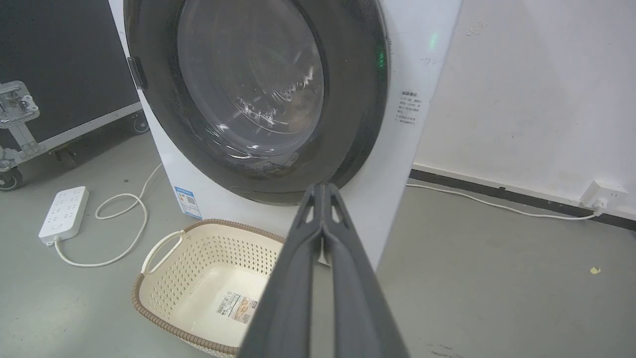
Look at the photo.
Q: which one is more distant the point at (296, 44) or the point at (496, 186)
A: The point at (496, 186)
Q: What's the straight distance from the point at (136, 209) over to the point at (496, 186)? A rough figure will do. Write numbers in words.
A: Fifty-one inches
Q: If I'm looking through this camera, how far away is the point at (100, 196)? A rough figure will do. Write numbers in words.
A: Thirty-four inches
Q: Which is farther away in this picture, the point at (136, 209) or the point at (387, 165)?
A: The point at (136, 209)
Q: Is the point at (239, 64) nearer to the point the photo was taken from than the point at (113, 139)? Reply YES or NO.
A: YES
